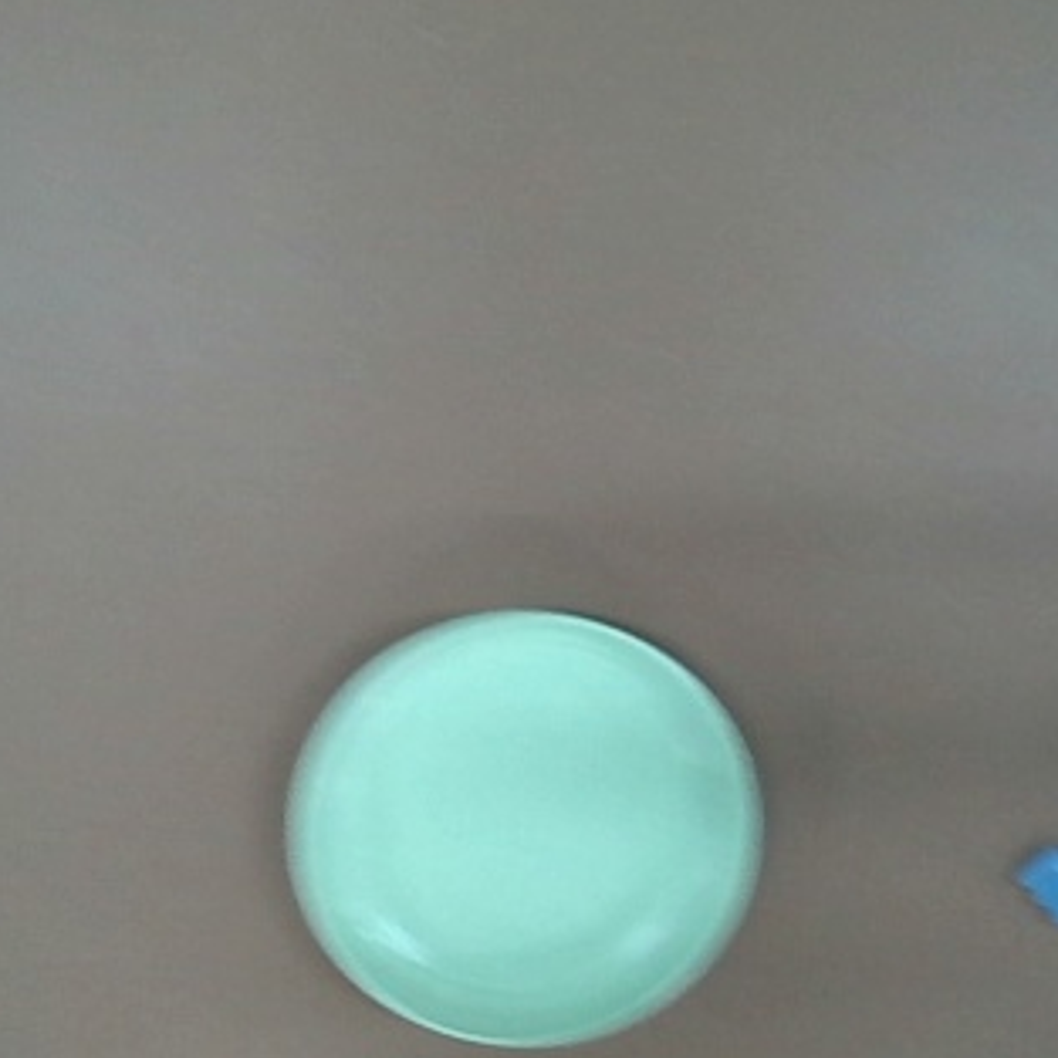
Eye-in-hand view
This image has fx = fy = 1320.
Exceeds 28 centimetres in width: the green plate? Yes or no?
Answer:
no
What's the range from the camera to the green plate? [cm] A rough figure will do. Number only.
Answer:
59
